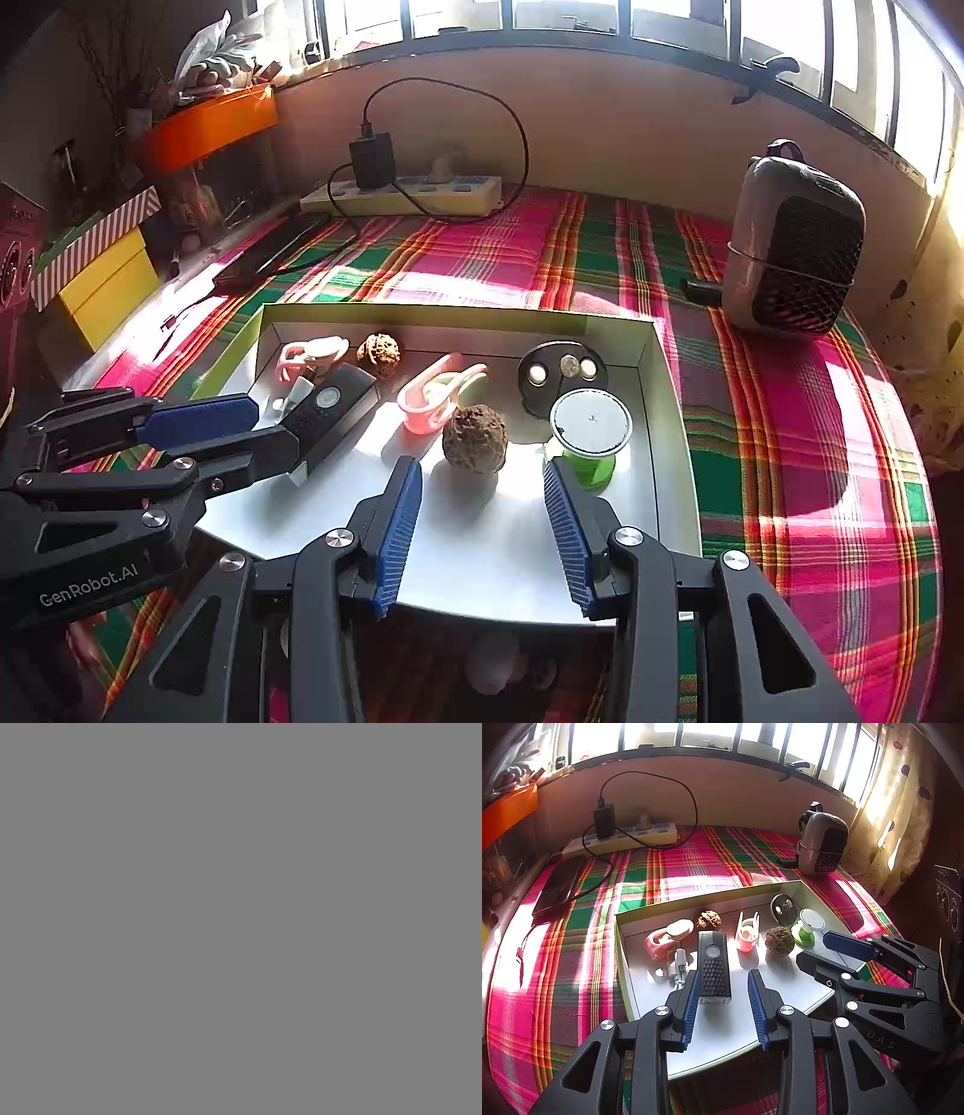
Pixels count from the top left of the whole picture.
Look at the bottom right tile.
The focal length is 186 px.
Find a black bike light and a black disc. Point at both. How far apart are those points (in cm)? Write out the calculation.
Black bike light: pixel (714, 967), depth ≈ 15.0 cm
Black disc: pixel (782, 910), depth ≈ 21.8 cm
Offset in the image plane ≈ 9.6 cm
Depth offset = 21.8 - 15.0 = 6.8 cm
Straight-line distance = √(offset in the image plane² + depth offset²) = √(9.6² + 6.8²) = 11.8 cm
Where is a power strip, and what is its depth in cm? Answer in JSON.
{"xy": [624, 839], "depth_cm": 29.5}
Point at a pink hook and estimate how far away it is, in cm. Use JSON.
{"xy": [668, 937], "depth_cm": 16.6}
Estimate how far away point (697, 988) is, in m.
0.109
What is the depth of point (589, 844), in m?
0.275
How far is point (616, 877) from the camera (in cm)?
24.8
